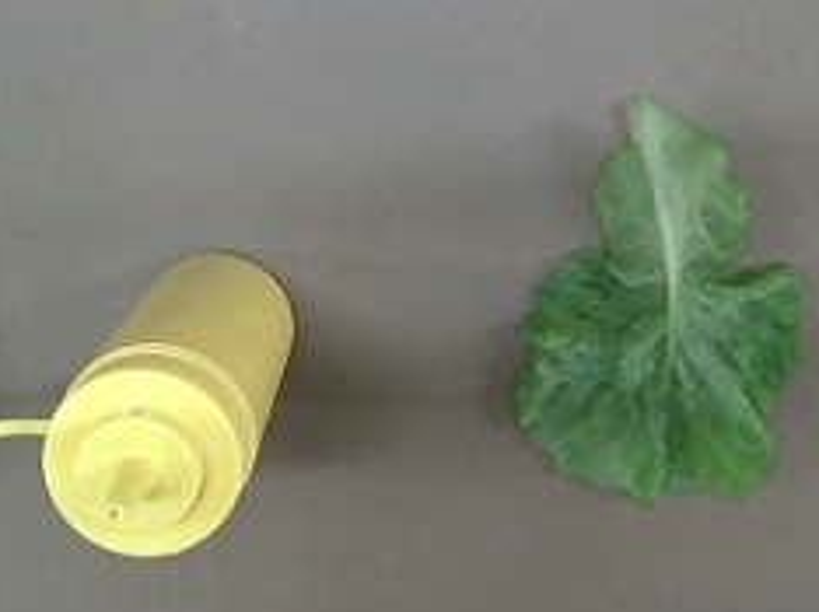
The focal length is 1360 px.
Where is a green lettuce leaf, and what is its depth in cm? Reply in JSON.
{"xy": [666, 347], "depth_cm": 55.4}
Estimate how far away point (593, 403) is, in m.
0.566
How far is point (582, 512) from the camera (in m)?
0.590
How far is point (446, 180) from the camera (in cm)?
56.2
